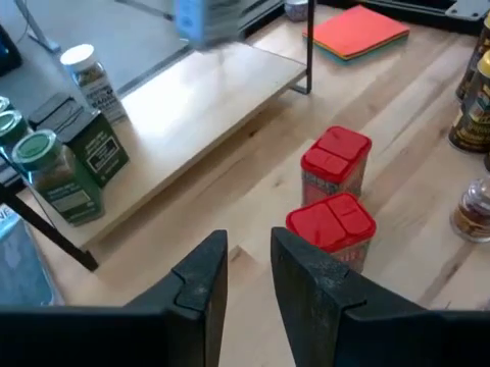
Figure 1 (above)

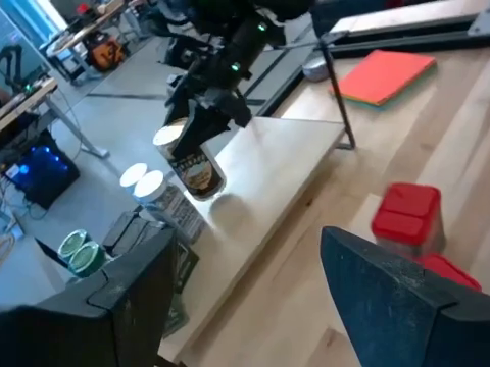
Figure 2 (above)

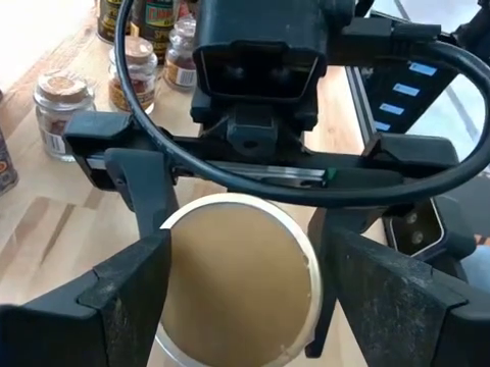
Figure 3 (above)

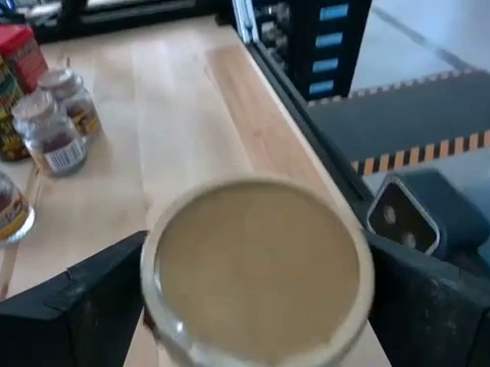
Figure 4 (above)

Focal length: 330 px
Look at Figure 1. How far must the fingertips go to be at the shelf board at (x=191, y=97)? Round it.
41 centimetres, roughly.
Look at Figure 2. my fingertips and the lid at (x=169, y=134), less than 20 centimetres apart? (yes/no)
no
